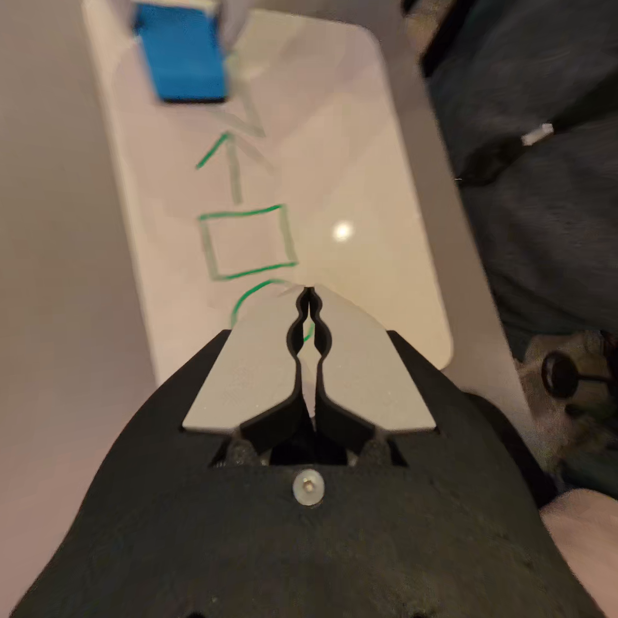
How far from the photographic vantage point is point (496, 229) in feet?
0.792

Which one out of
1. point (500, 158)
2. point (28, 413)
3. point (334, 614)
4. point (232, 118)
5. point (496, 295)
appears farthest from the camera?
point (496, 295)

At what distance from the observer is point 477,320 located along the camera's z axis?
0.246 meters

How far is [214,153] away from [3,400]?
19.4cm

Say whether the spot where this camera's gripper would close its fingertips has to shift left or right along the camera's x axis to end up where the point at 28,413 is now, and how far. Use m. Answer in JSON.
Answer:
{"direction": "left", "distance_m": 0.154}

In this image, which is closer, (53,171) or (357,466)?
(357,466)

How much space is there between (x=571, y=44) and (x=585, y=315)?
7.98 inches

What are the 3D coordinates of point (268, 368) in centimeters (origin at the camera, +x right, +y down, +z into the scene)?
(-1.2, 1.8, 7.9)

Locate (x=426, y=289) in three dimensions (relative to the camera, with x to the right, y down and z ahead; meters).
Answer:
(0.105, -0.017, 0.232)

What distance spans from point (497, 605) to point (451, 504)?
12mm

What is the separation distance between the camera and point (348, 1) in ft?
0.788

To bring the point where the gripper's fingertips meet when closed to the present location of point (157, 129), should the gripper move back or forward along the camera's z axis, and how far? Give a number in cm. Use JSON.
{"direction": "forward", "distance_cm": 3.5}

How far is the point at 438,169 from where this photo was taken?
0.252 m

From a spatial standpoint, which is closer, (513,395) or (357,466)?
(357,466)

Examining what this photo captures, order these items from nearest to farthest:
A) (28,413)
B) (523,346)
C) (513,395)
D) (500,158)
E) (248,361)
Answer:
(248,361) < (28,413) < (500,158) < (513,395) < (523,346)

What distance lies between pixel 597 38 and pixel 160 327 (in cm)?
33.6

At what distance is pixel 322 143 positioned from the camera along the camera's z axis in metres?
0.215

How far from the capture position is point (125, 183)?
16.8cm

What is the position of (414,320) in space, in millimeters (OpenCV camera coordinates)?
(91, 10, 224)

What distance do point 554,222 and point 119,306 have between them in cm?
32.1

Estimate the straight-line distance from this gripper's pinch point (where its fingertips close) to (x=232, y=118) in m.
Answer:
0.153

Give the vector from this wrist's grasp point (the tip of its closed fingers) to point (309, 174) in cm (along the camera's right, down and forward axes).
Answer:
(-0.1, -9.7, 6.6)

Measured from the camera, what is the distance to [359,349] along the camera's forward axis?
8.6 cm

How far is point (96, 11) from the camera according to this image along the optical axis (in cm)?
17.4

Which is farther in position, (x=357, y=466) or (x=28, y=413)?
(x=28, y=413)

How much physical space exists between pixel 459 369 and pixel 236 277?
0.679ft

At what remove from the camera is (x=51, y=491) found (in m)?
0.141
